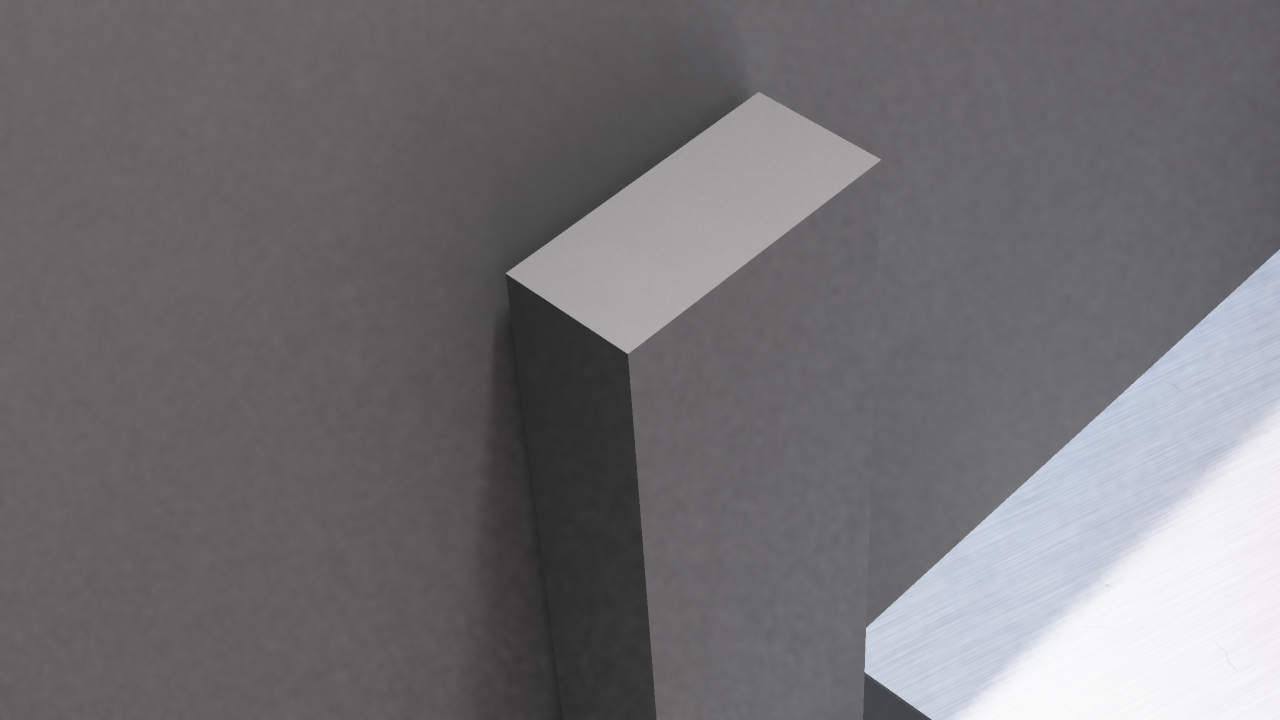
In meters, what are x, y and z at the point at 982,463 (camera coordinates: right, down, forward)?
(0.075, 0.023, 0.497)

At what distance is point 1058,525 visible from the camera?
65.2 centimetres

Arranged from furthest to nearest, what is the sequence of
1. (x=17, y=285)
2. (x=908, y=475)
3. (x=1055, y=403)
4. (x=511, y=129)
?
(x=1055, y=403) → (x=908, y=475) → (x=511, y=129) → (x=17, y=285)

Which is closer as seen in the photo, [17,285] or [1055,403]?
[17,285]

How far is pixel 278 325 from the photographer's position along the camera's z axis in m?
0.300

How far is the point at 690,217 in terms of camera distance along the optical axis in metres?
0.336

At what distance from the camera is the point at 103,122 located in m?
0.260

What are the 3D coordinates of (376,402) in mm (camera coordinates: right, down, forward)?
(-38, 6, 324)

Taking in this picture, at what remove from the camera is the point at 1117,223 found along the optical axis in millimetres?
488

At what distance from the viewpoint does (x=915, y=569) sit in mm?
498

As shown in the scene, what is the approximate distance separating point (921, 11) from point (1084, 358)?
150mm

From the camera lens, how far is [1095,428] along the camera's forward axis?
678 millimetres

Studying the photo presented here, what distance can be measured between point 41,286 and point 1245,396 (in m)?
0.490

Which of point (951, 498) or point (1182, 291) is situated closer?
point (951, 498)

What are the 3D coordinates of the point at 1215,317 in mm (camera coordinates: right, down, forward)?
(180, -13, 708)

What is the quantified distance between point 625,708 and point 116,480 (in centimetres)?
12.3

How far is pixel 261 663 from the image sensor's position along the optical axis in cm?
33.4

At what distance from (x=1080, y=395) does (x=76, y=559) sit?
287 millimetres

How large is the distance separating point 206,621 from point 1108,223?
0.787 ft

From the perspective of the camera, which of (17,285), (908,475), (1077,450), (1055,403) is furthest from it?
(1077,450)

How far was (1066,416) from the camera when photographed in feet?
1.705

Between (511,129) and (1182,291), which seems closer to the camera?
(511,129)

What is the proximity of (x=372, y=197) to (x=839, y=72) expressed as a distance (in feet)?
0.337
